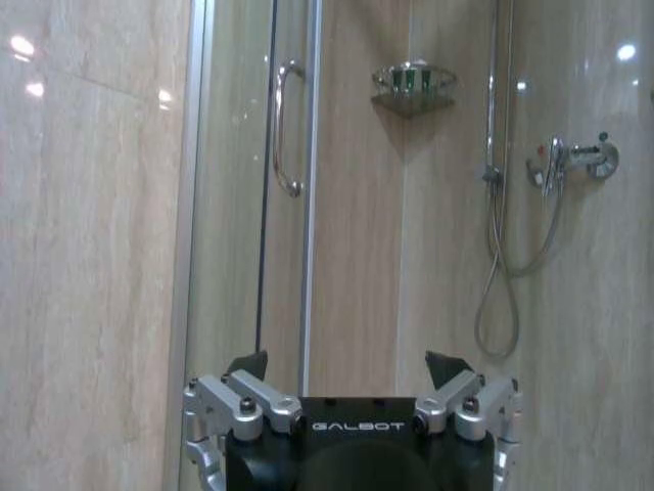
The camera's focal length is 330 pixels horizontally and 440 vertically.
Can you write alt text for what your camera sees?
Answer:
A robot gripper faces a shower with a sliding glass door and beige, marble-look walls.
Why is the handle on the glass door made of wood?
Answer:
It isn't wood; the door handle is shiny, silver-coloured metal.
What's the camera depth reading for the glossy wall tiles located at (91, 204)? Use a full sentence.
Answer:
In this image, the depth of the glossy wall tiles located at (91, 204) is roughly 0.709 m.
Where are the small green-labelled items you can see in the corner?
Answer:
On the corner shelf
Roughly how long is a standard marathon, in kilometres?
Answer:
About 42 kilometres
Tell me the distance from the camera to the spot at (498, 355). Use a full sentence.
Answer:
The distance from the camera to the spot at (498, 355) is 1.027 m.
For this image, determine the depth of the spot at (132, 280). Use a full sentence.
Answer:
The camera's distance to the spot at (132, 280) comes out to 0.754 m.
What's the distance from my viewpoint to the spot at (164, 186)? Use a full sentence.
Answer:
Looking through the camera, the spot at (164, 186) is about 0.796 m away.
